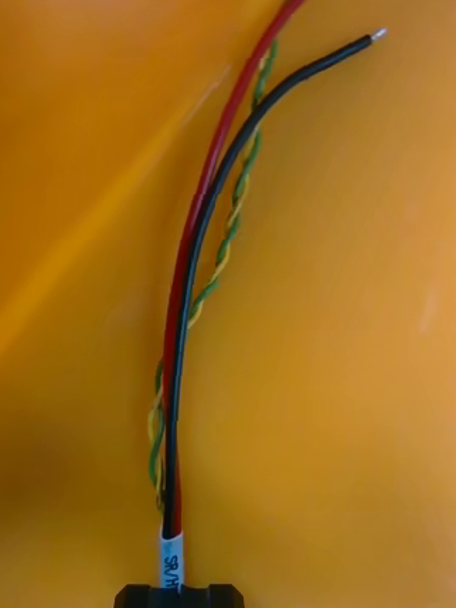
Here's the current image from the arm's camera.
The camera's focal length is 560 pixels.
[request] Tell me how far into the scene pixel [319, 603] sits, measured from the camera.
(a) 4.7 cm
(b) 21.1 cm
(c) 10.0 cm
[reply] (c) 10.0 cm
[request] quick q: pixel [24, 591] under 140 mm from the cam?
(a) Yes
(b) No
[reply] (a) Yes
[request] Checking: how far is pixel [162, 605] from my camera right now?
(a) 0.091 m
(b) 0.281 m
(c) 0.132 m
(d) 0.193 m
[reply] (a) 0.091 m
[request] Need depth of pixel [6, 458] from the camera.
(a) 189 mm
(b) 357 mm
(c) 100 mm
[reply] (c) 100 mm
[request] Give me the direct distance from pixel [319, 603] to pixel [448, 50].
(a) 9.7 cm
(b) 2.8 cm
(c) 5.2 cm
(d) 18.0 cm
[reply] (a) 9.7 cm
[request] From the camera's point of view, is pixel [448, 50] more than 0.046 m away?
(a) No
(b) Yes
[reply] (b) Yes
